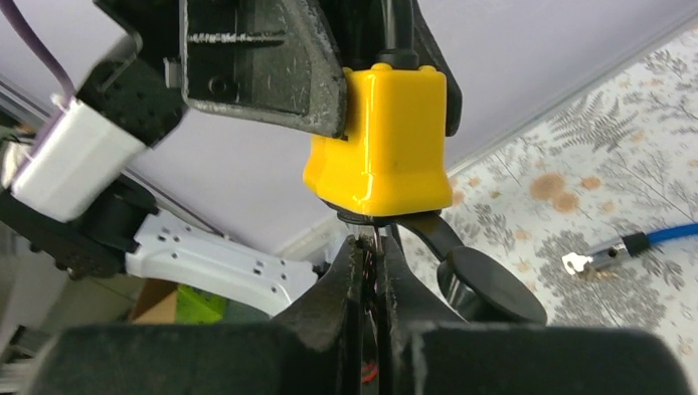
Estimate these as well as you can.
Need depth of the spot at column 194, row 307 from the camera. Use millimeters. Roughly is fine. About 855 mm.
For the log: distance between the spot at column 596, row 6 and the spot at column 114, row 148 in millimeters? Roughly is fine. About 673 mm.
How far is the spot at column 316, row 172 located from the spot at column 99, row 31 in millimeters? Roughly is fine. About 621 mm.
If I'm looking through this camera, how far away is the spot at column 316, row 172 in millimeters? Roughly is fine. About 119 mm.
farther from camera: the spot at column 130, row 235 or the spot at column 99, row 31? The spot at column 99, row 31.
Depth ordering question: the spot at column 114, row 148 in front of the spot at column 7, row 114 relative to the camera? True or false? True.
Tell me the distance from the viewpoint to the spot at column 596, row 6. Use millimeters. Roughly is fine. About 627 mm.
